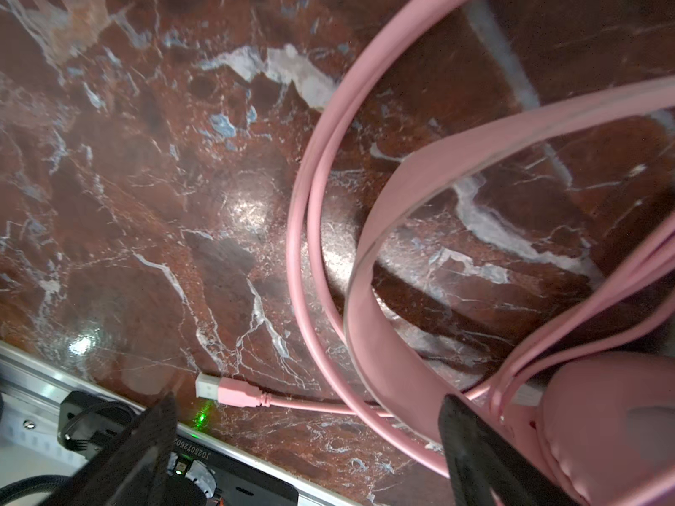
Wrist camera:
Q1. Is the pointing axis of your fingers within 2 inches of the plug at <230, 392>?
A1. No

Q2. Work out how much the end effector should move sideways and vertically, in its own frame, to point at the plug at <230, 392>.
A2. Left by 1.7 inches, then down by 2.7 inches

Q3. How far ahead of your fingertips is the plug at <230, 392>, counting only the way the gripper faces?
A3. 2.5 inches

